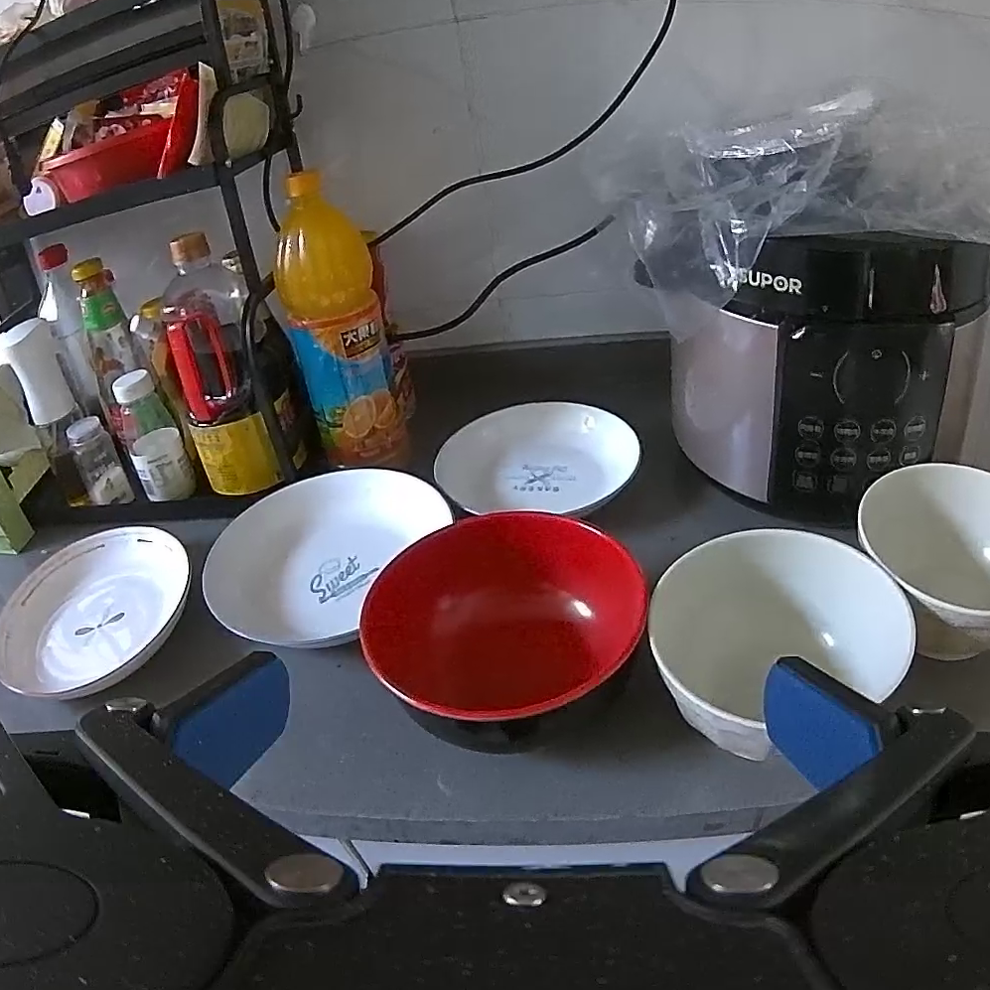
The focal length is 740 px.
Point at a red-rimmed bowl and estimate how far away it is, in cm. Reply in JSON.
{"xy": [500, 626], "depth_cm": 50.4}
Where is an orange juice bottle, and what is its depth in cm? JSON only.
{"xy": [324, 258], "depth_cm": 57.5}
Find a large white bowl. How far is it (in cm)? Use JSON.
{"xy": [975, 549], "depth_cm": 48.3}
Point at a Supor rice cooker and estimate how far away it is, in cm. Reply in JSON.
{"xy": [837, 370], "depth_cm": 46.4}
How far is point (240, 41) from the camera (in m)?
0.55
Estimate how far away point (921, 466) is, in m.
0.50
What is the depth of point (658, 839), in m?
0.40
